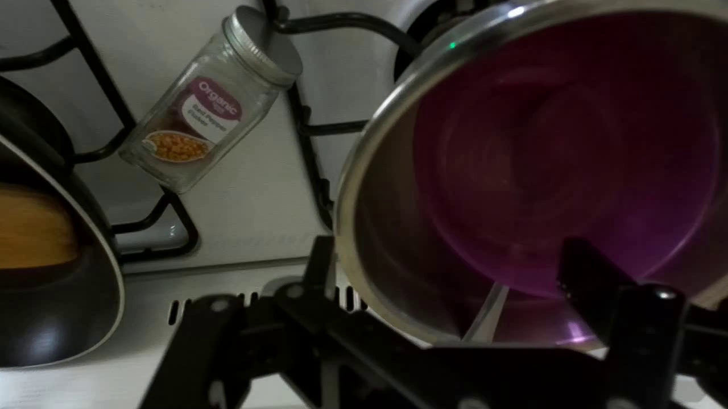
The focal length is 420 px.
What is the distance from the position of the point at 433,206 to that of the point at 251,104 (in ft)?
0.338

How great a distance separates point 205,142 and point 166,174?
3.4 centimetres

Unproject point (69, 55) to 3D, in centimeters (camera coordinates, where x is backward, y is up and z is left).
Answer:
(-25.3, 9.2, 18.1)

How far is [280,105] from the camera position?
0.844ft

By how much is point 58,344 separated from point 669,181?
1.287 feet

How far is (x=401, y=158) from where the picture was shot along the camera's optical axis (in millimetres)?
180

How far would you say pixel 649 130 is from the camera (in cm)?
17.2

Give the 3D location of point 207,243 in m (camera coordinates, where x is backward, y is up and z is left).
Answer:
(-0.333, -0.030, 0.128)

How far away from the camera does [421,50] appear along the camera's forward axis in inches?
8.13

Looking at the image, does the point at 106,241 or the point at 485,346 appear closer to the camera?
the point at 485,346

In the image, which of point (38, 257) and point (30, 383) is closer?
point (38, 257)

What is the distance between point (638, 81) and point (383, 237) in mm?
118

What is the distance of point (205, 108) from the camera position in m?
0.208

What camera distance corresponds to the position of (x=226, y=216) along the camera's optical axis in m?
0.316

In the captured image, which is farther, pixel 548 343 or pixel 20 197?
pixel 20 197

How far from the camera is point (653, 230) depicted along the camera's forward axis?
18.8 cm

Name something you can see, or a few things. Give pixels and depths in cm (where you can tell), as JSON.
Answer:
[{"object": "glass jar", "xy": [198, 108]}, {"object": "slim pale strip", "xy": [488, 309], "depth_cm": 20.0}, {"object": "purple bowl", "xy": [534, 159], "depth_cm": 19.3}]

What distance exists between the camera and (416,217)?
19.8 centimetres
